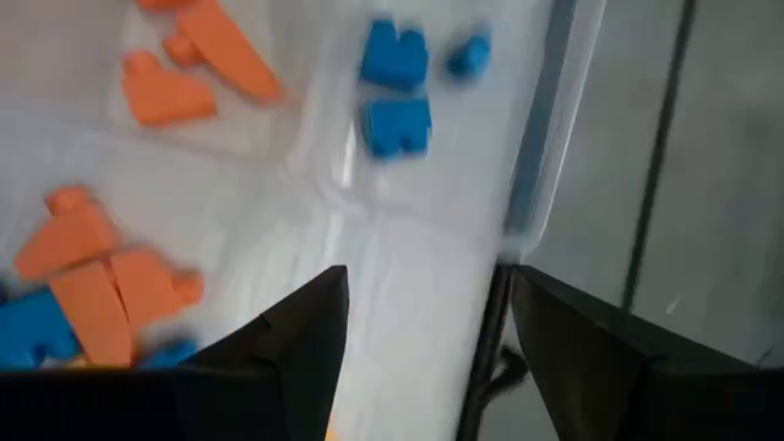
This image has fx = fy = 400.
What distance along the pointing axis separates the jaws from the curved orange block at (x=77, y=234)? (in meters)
roughly 0.196 meters
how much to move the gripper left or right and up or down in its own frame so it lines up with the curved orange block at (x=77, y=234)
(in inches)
left by 10.4 inches, then down by 2.6 inches
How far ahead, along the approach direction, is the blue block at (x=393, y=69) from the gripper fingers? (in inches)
roughly 12.4 inches
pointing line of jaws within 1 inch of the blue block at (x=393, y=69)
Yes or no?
no
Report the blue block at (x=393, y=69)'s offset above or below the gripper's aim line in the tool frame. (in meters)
up by 0.058 meters
